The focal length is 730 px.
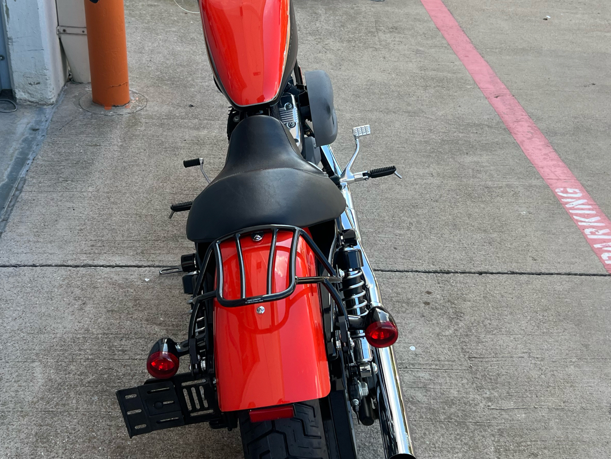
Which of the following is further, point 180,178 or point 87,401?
point 180,178

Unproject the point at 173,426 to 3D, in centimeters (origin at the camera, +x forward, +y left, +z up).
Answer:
(199, 35, -52)

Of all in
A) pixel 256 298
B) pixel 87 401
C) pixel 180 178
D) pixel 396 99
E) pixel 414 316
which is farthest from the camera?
pixel 396 99

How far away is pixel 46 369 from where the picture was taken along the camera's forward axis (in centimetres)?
269

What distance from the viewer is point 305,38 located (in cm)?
545

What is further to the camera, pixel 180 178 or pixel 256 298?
pixel 180 178

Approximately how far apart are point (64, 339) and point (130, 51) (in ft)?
9.21

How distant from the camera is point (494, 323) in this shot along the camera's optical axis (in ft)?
10.1

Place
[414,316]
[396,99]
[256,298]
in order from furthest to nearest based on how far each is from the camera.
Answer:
[396,99], [414,316], [256,298]

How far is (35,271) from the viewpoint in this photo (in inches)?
123

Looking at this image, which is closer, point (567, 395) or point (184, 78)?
point (567, 395)

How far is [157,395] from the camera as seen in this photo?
77.2 inches

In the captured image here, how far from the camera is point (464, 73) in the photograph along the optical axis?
16.9ft

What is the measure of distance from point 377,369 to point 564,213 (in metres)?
1.92

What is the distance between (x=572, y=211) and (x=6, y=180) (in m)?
2.90

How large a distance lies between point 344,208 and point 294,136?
0.95 metres

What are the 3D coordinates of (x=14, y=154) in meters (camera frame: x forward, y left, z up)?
(3.86, 1.57, 0.40)

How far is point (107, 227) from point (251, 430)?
5.99 feet

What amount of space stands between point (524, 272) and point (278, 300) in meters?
1.90

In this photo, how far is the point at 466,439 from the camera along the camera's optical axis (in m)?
2.60

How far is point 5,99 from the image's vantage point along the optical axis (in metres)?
4.33

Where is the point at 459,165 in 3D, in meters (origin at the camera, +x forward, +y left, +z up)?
(4.11, -0.86, 0.36)

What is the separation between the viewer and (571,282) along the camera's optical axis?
335 centimetres
